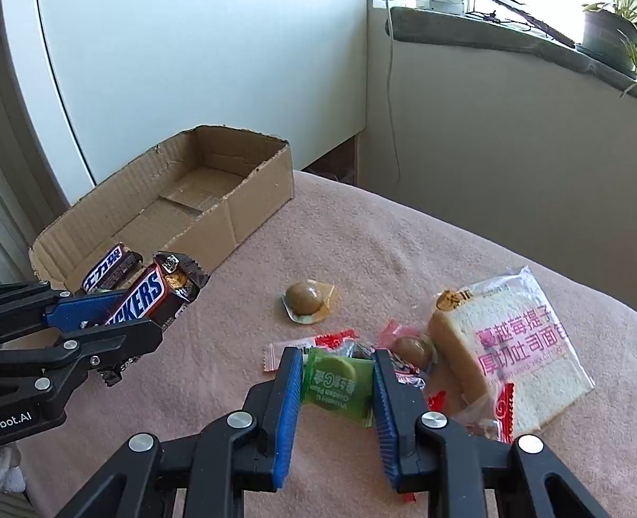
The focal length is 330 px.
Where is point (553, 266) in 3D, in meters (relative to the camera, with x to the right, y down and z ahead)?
(0.546, 0.010, 0.612)

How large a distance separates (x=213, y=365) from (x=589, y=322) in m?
0.316

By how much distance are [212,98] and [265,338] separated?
34.7 centimetres

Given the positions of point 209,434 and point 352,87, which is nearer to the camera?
point 209,434

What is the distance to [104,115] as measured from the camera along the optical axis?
11.17 inches

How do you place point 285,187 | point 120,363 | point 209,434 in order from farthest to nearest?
point 285,187
point 120,363
point 209,434

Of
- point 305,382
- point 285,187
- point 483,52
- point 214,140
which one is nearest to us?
point 305,382

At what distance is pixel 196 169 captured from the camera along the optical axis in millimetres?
401

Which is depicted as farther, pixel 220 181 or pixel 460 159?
pixel 460 159

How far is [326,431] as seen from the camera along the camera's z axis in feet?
0.589

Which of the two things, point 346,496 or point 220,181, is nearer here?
point 346,496

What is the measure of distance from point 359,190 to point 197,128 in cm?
22.0

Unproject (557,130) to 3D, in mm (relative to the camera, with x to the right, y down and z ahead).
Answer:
(450, -254, 460)

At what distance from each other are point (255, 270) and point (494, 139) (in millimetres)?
558

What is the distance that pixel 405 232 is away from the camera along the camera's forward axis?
29.7cm

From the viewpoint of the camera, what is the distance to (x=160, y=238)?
1.026 ft

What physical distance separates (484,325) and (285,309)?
0.478 ft

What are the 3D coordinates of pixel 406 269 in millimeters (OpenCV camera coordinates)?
(74, 8, 266)

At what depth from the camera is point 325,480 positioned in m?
0.156

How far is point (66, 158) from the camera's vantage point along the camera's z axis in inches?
10.21

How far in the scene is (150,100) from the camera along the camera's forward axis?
1.065 feet

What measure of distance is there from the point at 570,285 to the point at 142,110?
1.652 ft

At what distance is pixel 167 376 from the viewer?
20.8 cm
